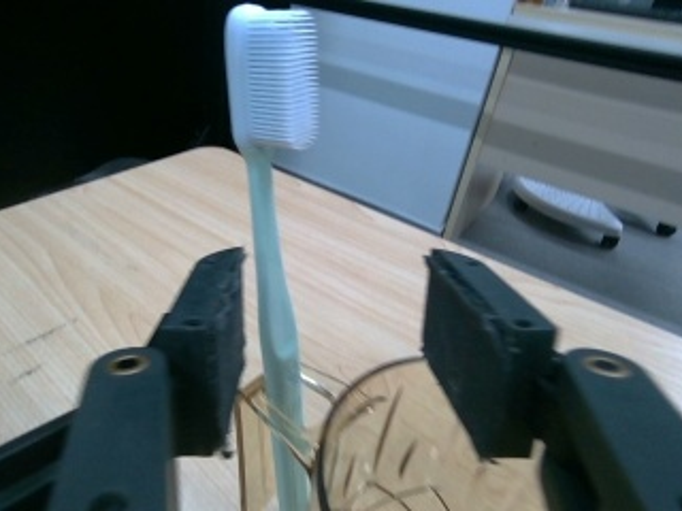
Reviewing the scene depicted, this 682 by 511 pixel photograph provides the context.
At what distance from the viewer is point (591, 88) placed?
1167 mm

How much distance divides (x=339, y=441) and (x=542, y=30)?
38.89 inches

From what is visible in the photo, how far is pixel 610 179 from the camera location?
122.8cm

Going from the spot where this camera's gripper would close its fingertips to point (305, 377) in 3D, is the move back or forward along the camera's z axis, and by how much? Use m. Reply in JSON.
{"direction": "forward", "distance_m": 0.134}

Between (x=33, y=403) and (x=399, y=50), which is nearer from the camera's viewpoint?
(x=33, y=403)

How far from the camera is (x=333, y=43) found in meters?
1.404

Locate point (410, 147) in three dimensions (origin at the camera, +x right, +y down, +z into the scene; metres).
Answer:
(0.206, -0.325, 1.426)

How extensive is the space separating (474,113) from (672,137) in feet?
1.454

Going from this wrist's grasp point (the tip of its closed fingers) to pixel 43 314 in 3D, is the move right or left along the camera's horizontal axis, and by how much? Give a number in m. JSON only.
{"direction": "left", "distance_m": 0.170}

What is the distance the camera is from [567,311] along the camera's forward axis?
34.4 centimetres

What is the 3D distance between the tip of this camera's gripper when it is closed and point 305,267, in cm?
22.6

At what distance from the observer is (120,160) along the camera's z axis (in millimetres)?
1493

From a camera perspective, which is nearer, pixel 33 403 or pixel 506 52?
pixel 33 403

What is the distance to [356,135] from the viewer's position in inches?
58.66

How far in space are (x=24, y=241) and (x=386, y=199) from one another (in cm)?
129.7

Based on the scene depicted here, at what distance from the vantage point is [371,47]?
135.5 cm

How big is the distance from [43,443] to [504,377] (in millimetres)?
66

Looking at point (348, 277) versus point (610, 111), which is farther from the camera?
point (610, 111)

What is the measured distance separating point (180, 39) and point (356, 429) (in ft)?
5.224

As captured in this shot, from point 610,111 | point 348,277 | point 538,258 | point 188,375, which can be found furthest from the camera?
point 538,258

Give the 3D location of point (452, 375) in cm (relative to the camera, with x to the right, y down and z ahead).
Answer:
(2.1, 2.3, 8.9)

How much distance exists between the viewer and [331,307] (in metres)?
0.304

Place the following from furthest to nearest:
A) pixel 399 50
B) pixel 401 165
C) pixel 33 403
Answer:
pixel 401 165 → pixel 399 50 → pixel 33 403

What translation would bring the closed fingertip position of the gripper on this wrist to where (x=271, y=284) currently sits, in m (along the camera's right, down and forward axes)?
(-0.012, 0.000, -0.017)

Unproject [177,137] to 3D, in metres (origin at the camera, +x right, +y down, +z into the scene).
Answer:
(-0.592, -0.430, 1.630)

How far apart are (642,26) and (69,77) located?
1.434 metres

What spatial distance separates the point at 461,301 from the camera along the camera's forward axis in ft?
0.276
